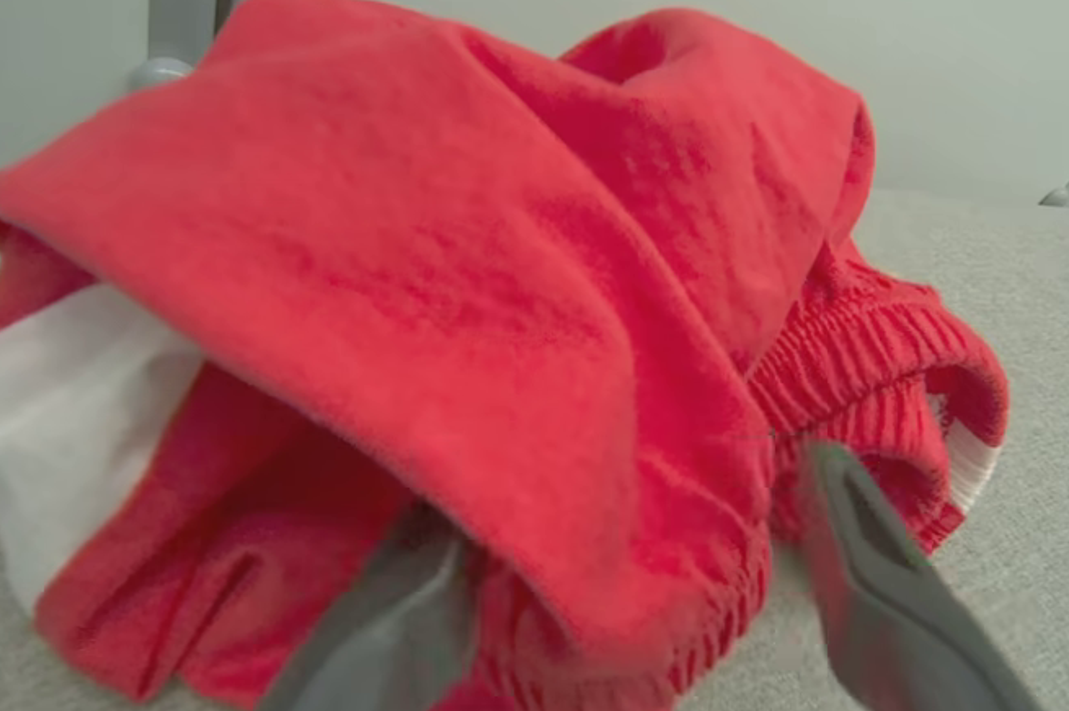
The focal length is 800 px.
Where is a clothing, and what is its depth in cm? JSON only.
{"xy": [418, 263], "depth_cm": 9.5}
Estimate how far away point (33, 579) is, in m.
0.114
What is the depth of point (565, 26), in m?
0.528
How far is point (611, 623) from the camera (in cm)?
9.4
